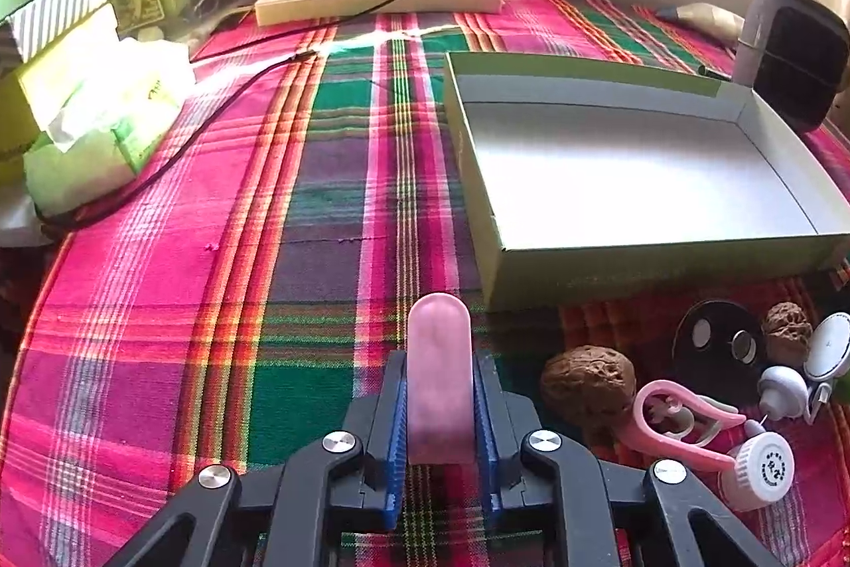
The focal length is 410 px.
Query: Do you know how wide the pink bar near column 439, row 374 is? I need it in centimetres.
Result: 1.7 cm.
